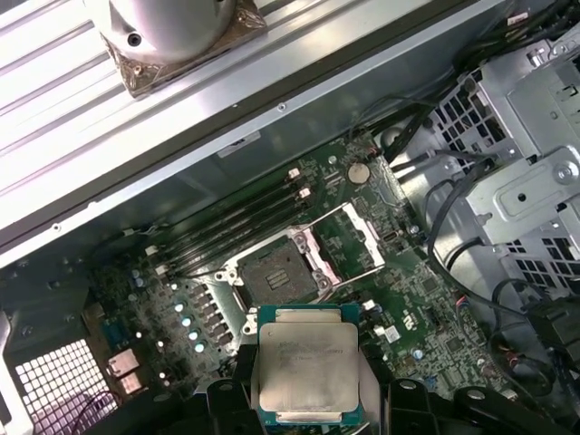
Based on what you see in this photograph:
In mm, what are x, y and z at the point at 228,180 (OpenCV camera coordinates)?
(-49, -34, 301)

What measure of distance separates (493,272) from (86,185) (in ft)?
1.149

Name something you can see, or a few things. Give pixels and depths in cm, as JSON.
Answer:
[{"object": "square silver-faced chip", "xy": [308, 367], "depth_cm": 15.3}, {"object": "cpu cover", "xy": [351, 237], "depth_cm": 33.6}]

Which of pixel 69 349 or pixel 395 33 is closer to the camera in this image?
pixel 395 33

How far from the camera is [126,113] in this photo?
1.226ft

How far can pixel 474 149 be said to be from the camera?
310 millimetres

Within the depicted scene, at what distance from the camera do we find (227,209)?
1.110ft

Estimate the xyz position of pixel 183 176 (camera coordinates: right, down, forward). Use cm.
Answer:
(-6.8, -3.0, 23.6)

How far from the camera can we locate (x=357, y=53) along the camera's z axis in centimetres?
19.5

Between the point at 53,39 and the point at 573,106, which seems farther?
the point at 53,39

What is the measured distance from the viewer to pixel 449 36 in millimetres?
234

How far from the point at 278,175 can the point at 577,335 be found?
26.3cm

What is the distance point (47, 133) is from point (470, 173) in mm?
405

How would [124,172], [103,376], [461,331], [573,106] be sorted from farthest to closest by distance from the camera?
[461,331], [103,376], [573,106], [124,172]

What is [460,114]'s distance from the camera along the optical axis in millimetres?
303

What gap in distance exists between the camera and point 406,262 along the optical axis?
0.334m

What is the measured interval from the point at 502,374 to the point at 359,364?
0.817ft

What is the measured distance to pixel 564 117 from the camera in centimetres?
25.8
